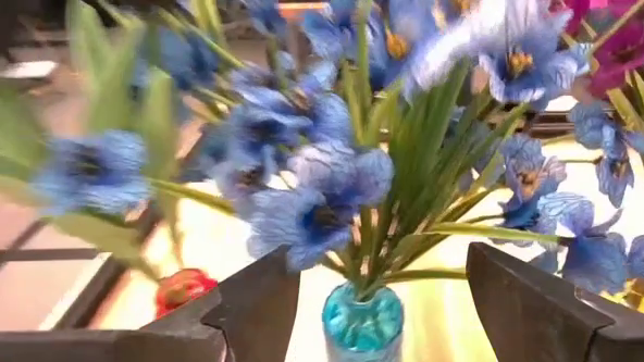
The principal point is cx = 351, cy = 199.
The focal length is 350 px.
Question: Estimate the offset from the camera to the blue flower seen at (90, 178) in mm, expressed along x right, y down, z forward.
Answer: (-79, -6, 105)

